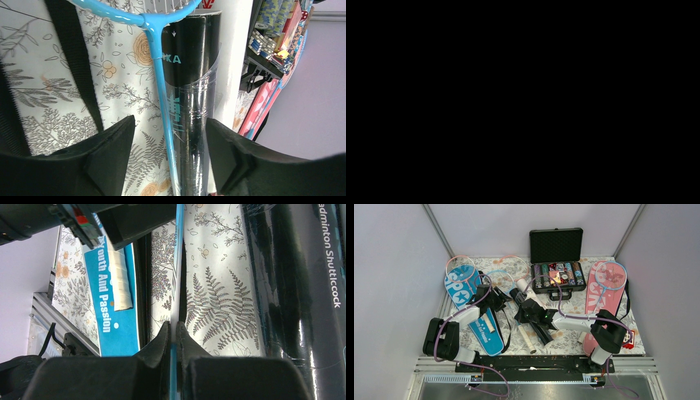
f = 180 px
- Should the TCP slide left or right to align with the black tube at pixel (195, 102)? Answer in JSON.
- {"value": "right"}
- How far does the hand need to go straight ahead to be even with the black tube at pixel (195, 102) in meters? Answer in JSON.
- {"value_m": 0.045}
